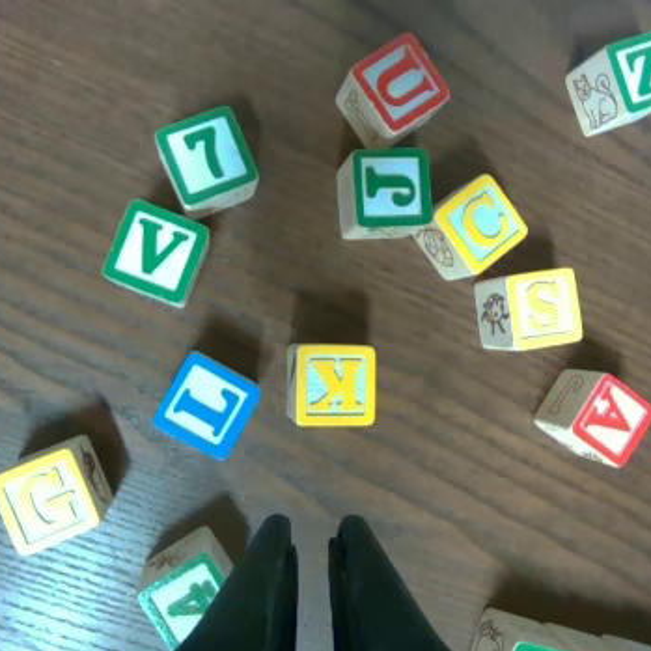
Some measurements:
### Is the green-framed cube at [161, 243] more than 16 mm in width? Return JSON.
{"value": true}

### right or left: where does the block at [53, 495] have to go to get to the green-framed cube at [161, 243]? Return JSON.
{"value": "right"}

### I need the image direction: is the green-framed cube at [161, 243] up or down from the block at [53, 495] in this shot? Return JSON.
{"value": "up"}

